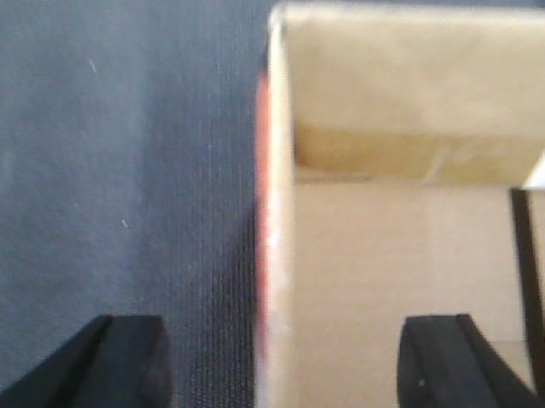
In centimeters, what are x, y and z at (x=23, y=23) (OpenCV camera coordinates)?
(-12.9, -9.4, 31.2)

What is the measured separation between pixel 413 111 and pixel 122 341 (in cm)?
14.4

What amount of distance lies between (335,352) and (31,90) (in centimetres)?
19.7

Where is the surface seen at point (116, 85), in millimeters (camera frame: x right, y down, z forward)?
(-79, -60, 302)

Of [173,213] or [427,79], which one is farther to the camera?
[173,213]

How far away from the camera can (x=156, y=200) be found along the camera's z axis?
285 mm

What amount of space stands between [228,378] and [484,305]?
0.388ft

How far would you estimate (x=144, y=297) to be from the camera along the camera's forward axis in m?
0.275

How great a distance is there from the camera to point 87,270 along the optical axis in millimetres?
278

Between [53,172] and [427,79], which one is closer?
[427,79]

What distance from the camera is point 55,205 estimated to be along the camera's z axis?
28.8 cm

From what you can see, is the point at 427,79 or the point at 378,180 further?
the point at 378,180

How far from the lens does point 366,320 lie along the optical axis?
26.7cm

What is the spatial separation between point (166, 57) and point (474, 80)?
17.3 centimetres

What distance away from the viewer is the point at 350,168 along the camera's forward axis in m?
0.267

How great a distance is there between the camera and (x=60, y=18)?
0.315 meters

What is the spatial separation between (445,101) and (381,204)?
89mm

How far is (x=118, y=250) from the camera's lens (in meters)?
0.280

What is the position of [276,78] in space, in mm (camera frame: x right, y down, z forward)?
(1, -30, 143)

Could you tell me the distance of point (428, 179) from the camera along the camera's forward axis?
27.4cm

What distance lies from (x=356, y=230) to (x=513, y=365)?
0.293 feet
